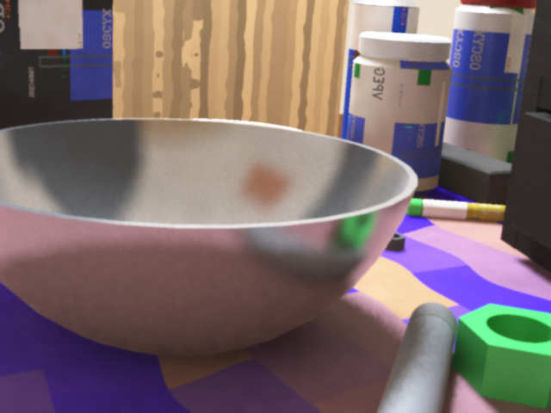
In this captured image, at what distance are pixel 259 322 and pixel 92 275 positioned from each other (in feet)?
0.19

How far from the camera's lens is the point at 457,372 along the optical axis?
0.917ft

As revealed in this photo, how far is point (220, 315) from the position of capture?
0.774ft

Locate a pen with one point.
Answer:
(456, 210)

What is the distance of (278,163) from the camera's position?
37.7 cm

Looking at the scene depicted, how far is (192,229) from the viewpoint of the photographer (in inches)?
8.33

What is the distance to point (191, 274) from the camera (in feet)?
0.72

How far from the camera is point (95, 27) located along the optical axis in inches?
15.77

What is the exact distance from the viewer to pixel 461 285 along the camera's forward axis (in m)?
0.37

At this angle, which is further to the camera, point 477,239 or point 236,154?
point 477,239

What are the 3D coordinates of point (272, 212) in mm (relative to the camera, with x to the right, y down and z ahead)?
(-2, 3, 370)

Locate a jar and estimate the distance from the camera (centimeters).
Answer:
[402, 100], 50.2 centimeters

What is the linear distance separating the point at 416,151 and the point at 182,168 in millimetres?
195

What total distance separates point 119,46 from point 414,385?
0.71 meters

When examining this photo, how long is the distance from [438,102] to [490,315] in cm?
25.6

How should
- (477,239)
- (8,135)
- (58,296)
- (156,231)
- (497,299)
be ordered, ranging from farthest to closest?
(477,239) → (497,299) → (8,135) → (58,296) → (156,231)

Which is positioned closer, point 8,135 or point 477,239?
point 8,135

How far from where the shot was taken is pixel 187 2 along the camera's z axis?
88.7 centimetres

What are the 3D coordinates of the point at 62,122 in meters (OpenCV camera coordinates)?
(-0.102, -0.040, 0.356)
